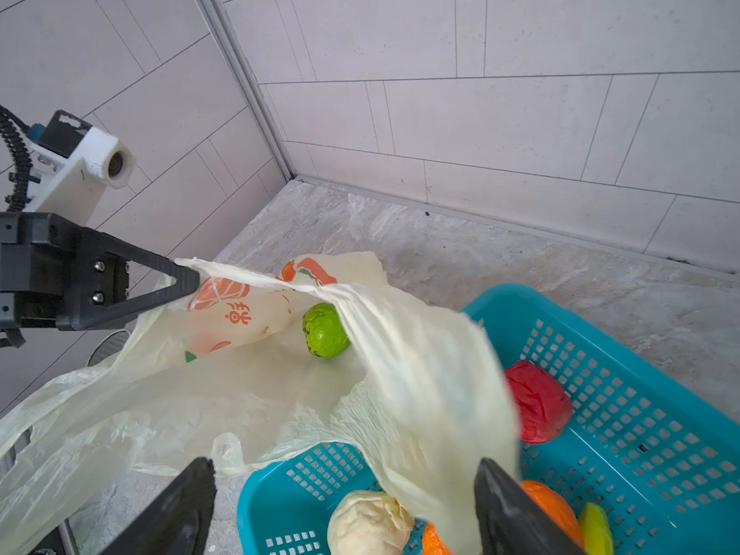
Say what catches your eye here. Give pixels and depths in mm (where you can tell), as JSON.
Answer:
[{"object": "bumpy red ball", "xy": [539, 402], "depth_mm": 299}, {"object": "bumpy green ball", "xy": [324, 331]}]

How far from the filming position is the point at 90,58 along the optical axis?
0.492 metres

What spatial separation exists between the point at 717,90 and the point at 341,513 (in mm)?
509

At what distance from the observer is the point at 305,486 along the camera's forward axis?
1.017ft

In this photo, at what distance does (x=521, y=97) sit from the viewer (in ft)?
1.340

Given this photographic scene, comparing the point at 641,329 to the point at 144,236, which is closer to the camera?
the point at 641,329

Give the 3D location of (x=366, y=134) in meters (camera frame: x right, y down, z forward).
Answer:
(-0.010, -0.243, 0.584)

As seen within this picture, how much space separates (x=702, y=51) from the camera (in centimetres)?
31.2

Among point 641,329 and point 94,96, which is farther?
point 94,96

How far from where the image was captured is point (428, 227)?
0.587 metres

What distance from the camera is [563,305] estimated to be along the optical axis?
0.430 m

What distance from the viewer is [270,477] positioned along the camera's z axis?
278 millimetres

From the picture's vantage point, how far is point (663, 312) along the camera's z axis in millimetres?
397

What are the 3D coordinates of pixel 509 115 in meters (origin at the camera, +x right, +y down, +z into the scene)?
(0.179, -0.195, 0.429)

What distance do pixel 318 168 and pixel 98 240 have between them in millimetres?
560

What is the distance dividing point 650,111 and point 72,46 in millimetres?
788

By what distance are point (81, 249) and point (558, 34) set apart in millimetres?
478
